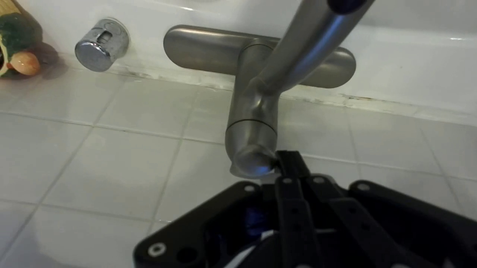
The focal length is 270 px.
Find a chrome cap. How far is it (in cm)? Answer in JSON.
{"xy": [102, 44], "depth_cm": 32.8}
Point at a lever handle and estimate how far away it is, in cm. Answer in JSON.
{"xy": [255, 162], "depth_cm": 23.7}
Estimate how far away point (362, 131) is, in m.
0.383
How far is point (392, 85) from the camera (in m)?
0.388
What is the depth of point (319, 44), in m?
0.156
